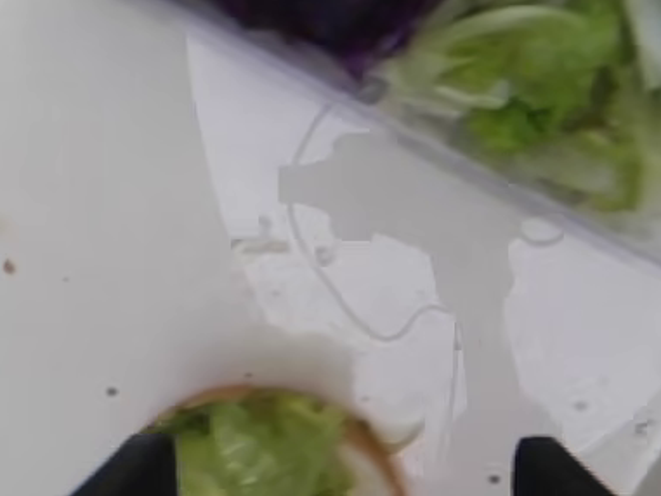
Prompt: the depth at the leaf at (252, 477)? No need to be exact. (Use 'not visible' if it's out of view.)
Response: The distance between the lens and the leaf at (252, 477) is 0.23 metres.

